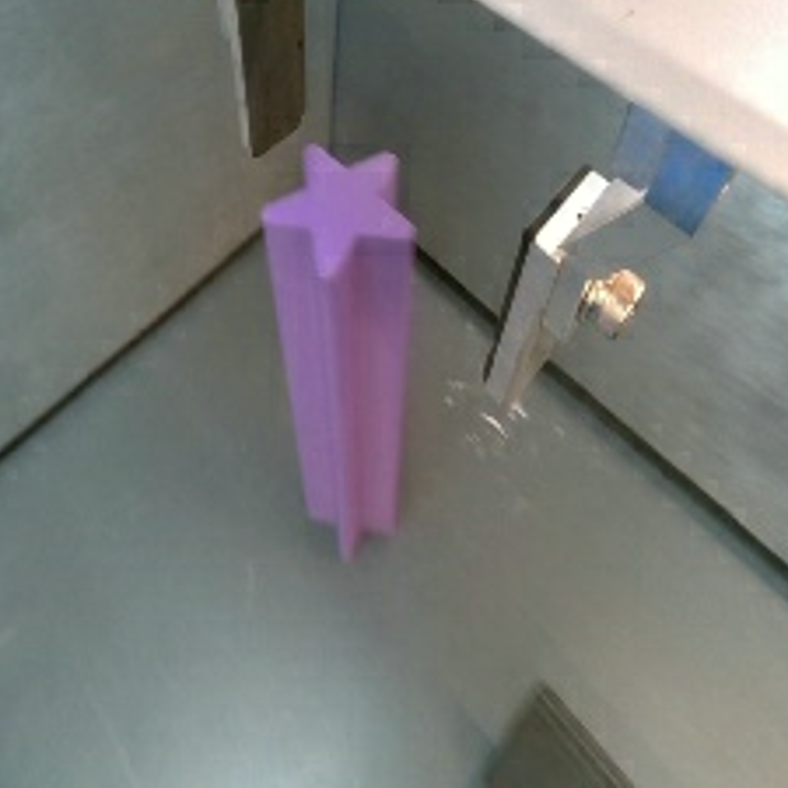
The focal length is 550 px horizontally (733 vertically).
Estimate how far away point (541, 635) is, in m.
0.244
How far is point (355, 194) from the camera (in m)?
0.160
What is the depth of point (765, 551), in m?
0.256
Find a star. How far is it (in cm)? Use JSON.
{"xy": [341, 208], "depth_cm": 15.8}
